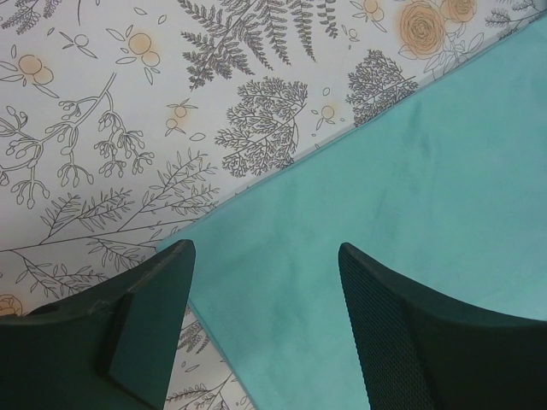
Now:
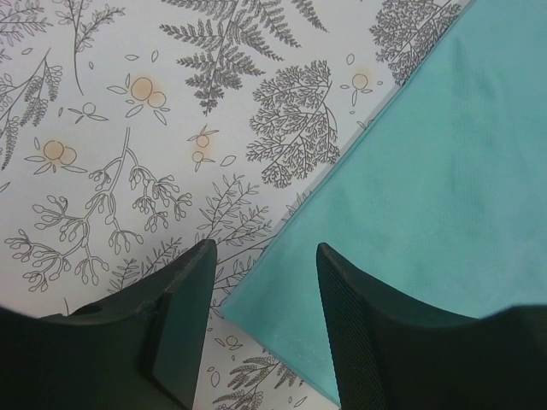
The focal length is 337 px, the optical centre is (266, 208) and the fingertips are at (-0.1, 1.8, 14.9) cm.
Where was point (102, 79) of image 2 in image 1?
[104, 18]
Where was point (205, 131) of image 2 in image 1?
[186, 103]
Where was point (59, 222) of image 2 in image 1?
[11, 136]
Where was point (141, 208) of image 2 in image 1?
[102, 151]
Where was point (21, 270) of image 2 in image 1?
out of view
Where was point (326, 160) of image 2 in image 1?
[281, 166]
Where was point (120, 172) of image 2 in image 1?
[92, 111]
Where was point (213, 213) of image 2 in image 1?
[168, 178]
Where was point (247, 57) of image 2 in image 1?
[243, 55]
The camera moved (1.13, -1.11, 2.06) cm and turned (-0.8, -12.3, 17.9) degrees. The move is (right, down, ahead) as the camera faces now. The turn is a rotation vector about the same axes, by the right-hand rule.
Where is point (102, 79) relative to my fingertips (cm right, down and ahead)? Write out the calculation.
In image 1: (104, 18)
Lens distortion: small
Without the rotation = (104, 18) rotated by (0.8, 12.3, -17.9) degrees = (139, 73)
Parallax in x = 139 - 102 = 37 px
Pixels from centre = 139 - 266 = -127 px
Depth = (focal length × move right - pixels from centre × move ahead) / parallax = (337 × 1.13 - (-127) × 2.06) / 37 = (380.81 - (-261.62)) / 37 = 642.43 / 37 = 17.4 cm
Right of the camera ≈ -8.6 cm
Down from the camera ≈ -6.8 cm
From the fingertips = (right, down, depth) - fingertips = (-8.6, -6.8, 17.4) - (-0.1, 1.8, 14.9) = (-8.5, -8.6, 2.5) cm
Between the fingers? no
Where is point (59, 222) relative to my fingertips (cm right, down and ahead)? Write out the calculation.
In image 1: (11, 136)
Lens distortion: small
Without the rotation = (11, 136) rotated by (0.8, 12.3, -17.9) degrees = (100, 202)
Parallax in x = 100 - 59 = 41 px
Pixels from centre = 100 - 266 = -166 px
Depth = (focal length × move right - pixels from centre × move ahead) / parallax = (337 × 1.13 - (-166) × 2.06) / 41 = (380.81 - (-341.96)) / 41 = 722.77 / 41 = 17.6 cm
Right of the camera ≈ -11.0 cm
Down from the camera ≈ 0.8 cm
From the fingertips = (right, down, depth) - fingertips = (-11.0, 0.8, 17.6) - (-0.1, 1.8, 14.9) = (-10.9, -1.0, 2.7) cm
Between the fingers? no
